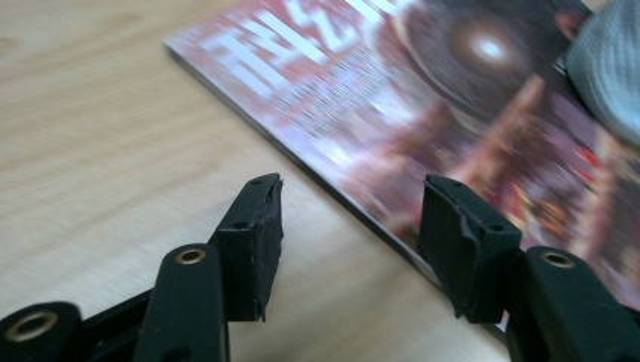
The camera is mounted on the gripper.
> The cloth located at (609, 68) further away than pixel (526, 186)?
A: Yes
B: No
A
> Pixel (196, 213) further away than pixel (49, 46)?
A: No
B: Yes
A
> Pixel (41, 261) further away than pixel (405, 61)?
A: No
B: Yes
A
